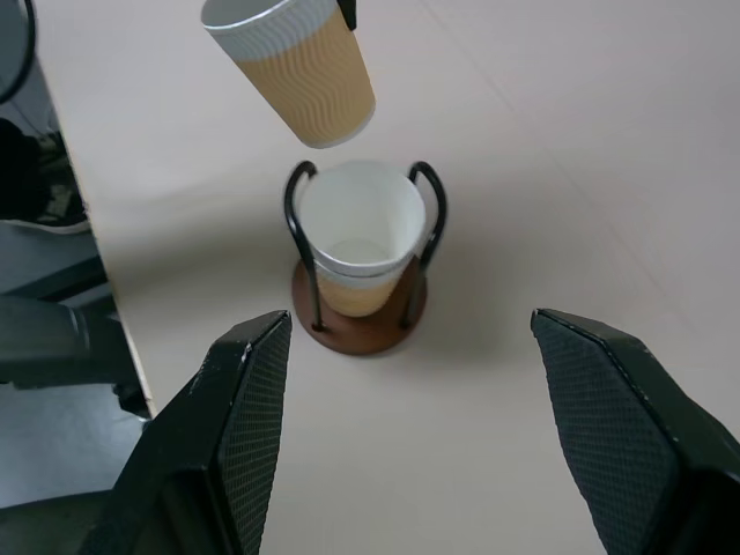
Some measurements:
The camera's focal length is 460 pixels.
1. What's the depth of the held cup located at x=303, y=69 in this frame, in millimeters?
It's about 212 millimeters away.
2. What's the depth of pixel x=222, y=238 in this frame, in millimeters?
It's about 372 millimeters away.
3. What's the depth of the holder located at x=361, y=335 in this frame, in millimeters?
It's about 332 millimeters away.
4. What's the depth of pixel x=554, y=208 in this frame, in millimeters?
It's about 393 millimeters away.
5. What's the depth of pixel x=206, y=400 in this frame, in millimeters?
It's about 66 millimeters away.
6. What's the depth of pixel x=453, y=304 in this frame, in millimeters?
It's about 350 millimeters away.
